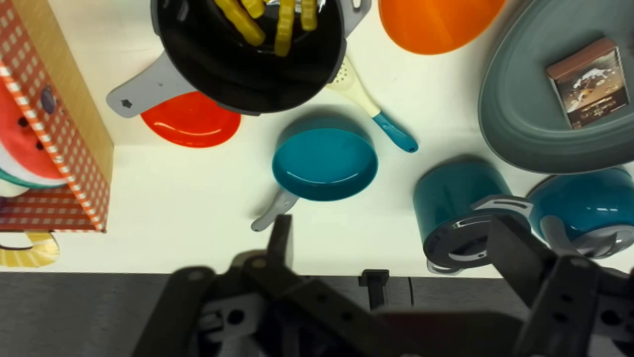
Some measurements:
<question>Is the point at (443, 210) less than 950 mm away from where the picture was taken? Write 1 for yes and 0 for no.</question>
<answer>1</answer>
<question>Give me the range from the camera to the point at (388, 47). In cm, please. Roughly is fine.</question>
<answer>About 32 cm</answer>
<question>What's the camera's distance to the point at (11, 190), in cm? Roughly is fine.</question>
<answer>About 33 cm</answer>
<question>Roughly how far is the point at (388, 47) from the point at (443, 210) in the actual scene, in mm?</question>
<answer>About 178 mm</answer>
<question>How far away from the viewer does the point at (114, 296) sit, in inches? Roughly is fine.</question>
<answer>About 42 in</answer>
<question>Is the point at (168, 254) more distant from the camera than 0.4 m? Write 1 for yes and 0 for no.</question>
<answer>1</answer>
